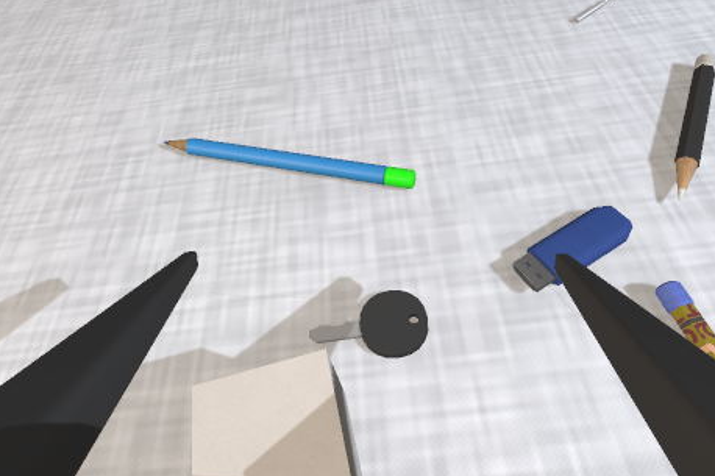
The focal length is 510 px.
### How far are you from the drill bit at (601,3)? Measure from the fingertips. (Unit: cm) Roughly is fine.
25 centimetres

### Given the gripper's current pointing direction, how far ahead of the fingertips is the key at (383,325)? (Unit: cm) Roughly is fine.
3 centimetres

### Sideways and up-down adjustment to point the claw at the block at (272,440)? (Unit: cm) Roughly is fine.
left 3 centimetres / down 4 centimetres

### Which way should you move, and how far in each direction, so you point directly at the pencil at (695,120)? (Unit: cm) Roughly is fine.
right 15 centimetres / up 2 centimetres

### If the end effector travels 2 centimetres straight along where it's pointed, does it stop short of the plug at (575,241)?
yep

